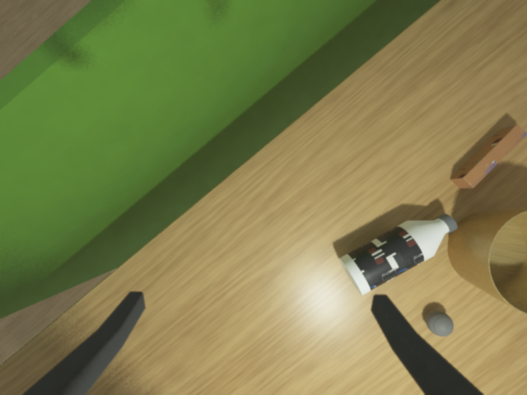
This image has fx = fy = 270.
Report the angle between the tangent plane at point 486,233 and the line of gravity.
3 degrees.
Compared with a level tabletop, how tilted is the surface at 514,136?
0 degrees.
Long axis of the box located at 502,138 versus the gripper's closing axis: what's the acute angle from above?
47 degrees.
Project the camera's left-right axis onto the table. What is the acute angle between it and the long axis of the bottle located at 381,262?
30 degrees.
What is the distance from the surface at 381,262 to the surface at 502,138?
29 cm.
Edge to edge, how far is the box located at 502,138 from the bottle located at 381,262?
6 cm.
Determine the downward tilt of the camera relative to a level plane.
87 degrees.
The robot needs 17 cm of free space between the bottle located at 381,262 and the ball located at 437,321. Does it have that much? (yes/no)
No.
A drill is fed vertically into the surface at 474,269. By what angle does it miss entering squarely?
85 degrees.
